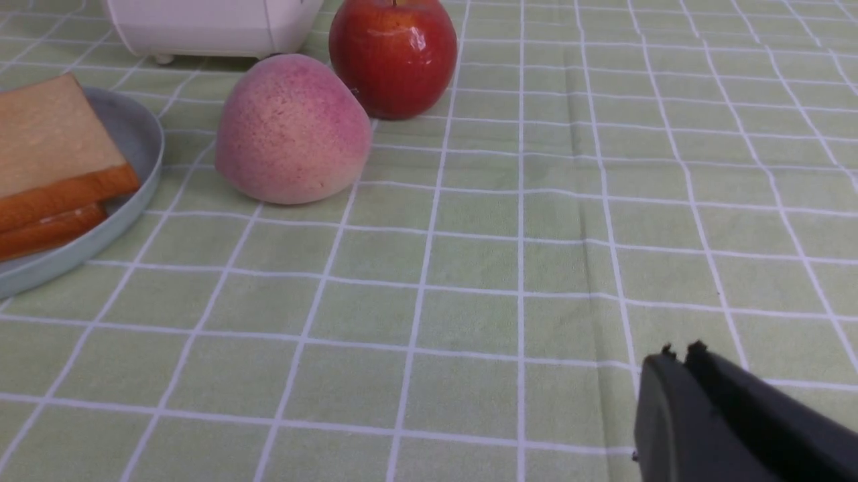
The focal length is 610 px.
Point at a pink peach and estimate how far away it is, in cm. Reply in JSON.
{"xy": [293, 141], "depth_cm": 29.2}
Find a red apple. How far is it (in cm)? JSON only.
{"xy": [391, 39], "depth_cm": 35.5}
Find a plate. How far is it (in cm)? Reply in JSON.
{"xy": [132, 124], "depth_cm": 37.2}
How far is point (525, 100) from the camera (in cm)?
42.4
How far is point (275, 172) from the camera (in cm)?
30.1
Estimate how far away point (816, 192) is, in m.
0.348
